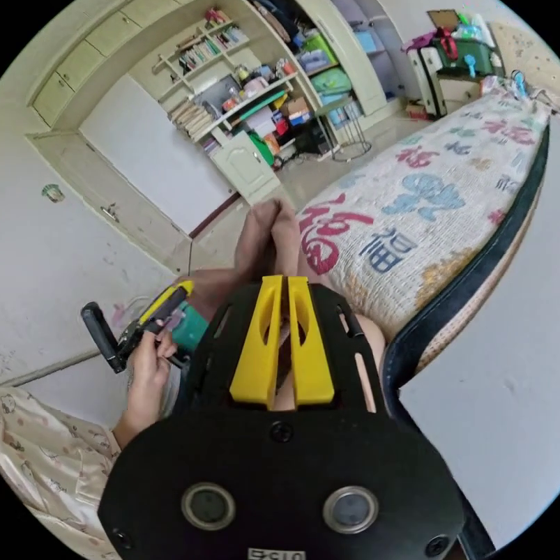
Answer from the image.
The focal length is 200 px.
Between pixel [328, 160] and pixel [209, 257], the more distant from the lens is pixel [209, 257].
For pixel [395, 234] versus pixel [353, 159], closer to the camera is pixel [395, 234].
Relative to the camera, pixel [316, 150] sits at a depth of 2.24 meters.
